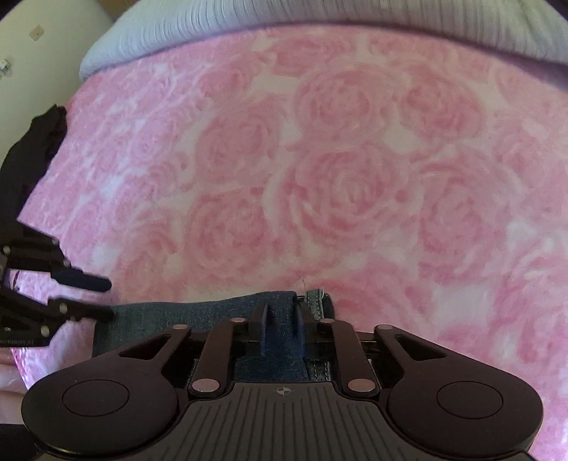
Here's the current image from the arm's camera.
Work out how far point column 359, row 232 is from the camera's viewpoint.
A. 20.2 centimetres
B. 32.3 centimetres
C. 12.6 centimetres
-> A.
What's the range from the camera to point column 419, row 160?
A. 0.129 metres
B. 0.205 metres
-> B.
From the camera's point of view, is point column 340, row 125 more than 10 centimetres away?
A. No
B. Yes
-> B.
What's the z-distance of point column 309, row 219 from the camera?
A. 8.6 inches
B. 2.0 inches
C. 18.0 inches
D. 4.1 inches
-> A.
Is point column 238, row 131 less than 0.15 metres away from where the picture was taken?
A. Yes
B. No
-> B.
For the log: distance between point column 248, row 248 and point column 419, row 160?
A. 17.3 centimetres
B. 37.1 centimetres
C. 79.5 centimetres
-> A.
